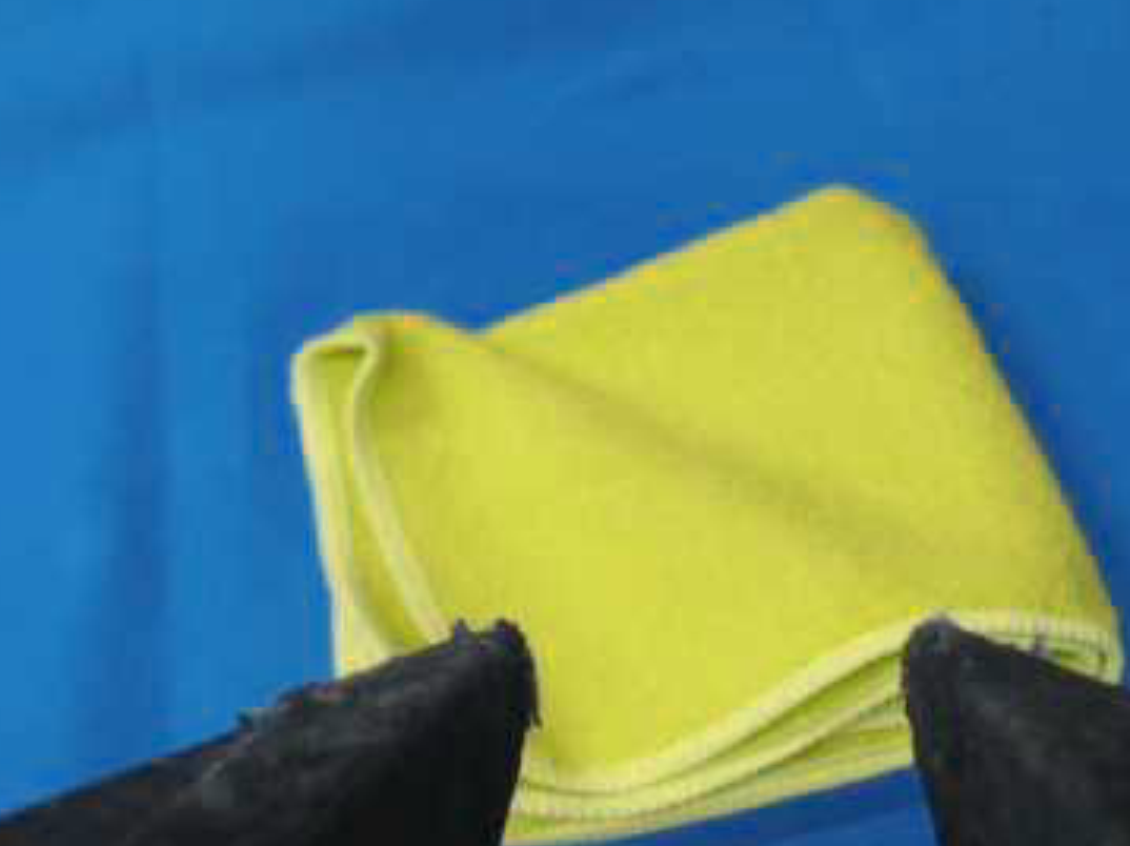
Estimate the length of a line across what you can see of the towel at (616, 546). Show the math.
True size ≈ 14.3 cm
Opposite edges: (332, 624), (1029, 433)
Size in pixels = √((1029 − 332)² + (624 − 433)²) = 723 px
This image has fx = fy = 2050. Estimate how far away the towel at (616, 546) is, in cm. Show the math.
Distance = focal length × true size ÷ size in pixels = 2050 × 14.3 ÷ 723 = 40.5 cm
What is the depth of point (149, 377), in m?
0.489
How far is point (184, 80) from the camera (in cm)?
58.2
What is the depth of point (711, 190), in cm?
51.8
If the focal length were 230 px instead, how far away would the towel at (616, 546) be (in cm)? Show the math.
Distance = focal length × true size ÷ size in pixels = 230 × 14.3 ÷ 723 = 4.5 cm
